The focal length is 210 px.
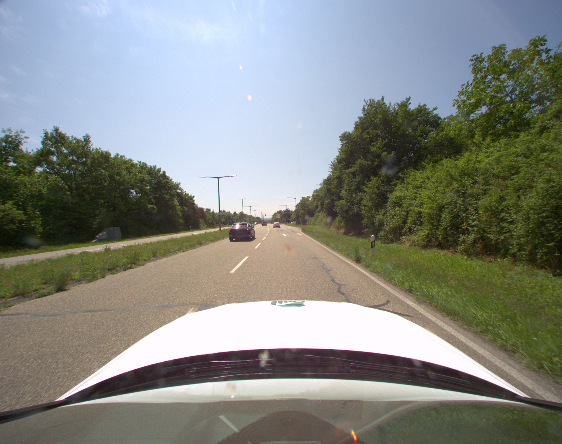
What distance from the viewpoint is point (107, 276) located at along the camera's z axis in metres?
6.39

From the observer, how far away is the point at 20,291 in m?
4.56

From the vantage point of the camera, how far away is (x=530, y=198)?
5.72m

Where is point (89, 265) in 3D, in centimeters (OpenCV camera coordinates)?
(-679, 153, 733)

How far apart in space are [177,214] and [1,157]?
27.1 m

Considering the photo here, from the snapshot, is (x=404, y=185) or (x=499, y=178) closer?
(x=499, y=178)

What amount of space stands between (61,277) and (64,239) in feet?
76.9

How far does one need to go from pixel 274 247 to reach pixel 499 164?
10428 millimetres

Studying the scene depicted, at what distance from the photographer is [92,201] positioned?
90.5 ft

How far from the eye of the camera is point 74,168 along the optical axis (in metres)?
23.1

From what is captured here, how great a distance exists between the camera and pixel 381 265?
581cm

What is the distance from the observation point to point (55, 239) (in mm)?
20643

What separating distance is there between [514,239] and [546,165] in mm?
2057

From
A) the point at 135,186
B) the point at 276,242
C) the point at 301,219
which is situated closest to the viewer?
the point at 276,242

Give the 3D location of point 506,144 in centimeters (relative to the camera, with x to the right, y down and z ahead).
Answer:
(563, -192, 535)

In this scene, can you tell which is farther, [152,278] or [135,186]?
[135,186]

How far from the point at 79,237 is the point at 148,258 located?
72.2ft

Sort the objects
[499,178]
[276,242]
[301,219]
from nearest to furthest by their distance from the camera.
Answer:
1. [499,178]
2. [276,242]
3. [301,219]

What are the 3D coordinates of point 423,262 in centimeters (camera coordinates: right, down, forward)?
(456, 135, 691)

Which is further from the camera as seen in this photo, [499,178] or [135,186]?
[135,186]

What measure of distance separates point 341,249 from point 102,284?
8.53 meters

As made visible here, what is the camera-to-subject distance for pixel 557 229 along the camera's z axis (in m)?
5.29

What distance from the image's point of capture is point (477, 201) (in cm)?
723
